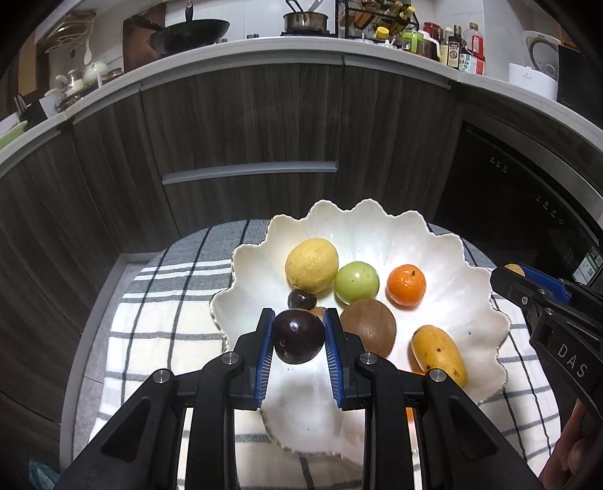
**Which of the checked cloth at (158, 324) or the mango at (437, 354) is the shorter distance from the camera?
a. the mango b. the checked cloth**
a

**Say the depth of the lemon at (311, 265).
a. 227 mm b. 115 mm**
a

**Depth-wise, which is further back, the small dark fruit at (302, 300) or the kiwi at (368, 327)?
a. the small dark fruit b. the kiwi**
a

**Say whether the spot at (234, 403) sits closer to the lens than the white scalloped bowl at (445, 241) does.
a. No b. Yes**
b

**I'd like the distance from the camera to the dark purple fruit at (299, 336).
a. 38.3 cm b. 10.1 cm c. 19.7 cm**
b

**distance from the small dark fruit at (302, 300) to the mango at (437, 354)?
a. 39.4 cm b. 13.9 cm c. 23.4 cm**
b

